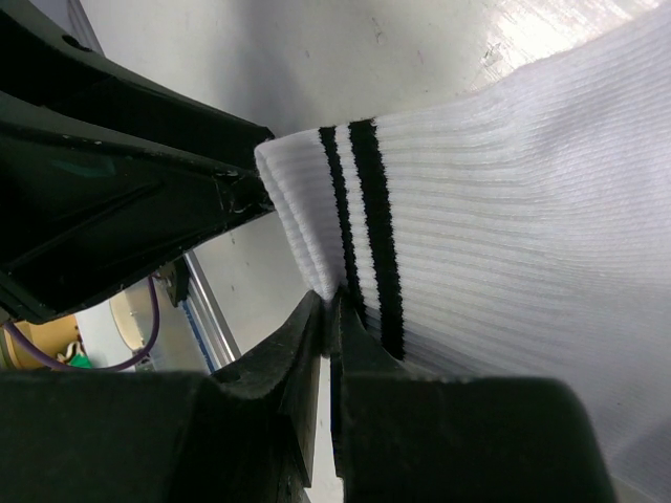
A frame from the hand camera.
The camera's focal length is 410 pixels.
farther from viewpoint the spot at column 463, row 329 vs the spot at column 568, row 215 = The spot at column 463, row 329
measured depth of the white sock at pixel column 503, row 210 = 8.6 cm
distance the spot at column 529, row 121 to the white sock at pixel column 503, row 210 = 1.9 cm
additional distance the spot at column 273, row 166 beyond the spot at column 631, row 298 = 4.6 cm
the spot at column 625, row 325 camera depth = 7.4 cm
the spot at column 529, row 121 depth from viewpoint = 7.5 cm
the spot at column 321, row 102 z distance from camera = 13.5 cm
